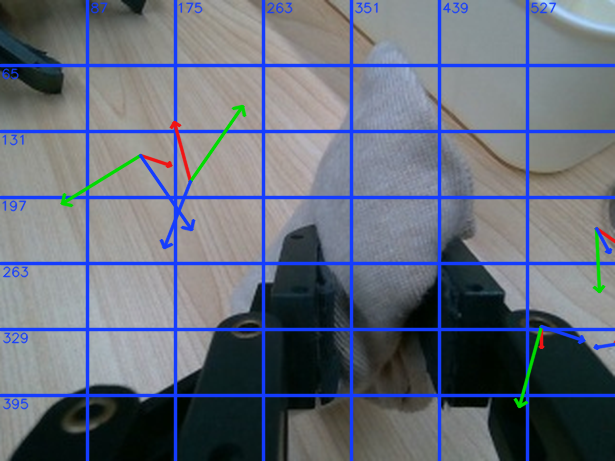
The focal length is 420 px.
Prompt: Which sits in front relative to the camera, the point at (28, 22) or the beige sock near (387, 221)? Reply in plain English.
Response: Of the two, the point at (28, 22) and the beige sock near (387, 221), the one nearest the camera is the beige sock near (387, 221).

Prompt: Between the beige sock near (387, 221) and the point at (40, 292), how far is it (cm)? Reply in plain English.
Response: The beige sock near (387, 221) lies at a distance from the point at (40, 292) of about 16.5 centimetres.

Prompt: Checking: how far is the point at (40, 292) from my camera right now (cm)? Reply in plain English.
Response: The distance from the camera to the point at (40, 292) comes out to 18.1 centimetres.

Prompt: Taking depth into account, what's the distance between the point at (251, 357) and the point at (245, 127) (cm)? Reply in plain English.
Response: The 3D distance between the point at (251, 357) and the point at (245, 127) comes to 17.6 centimetres.

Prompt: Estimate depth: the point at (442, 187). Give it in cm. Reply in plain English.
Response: Relative to the camera, the point at (442, 187) sits at a depth of 8.0 centimetres.

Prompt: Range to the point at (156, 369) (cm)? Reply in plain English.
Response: The z-distance from the camera to the point at (156, 369) is 15.9 centimetres.

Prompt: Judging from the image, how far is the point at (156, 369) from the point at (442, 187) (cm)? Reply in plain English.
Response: As the crow flies, the point at (156, 369) to the point at (442, 187) is 12.9 centimetres.

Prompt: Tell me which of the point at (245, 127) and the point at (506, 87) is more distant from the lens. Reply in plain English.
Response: Of the point at (245, 127) and the point at (506, 87), the one with the larger depth is the point at (245, 127).

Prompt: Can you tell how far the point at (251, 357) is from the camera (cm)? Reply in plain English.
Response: The point at (251, 357) appears at a camera distance of 6.1 centimetres.

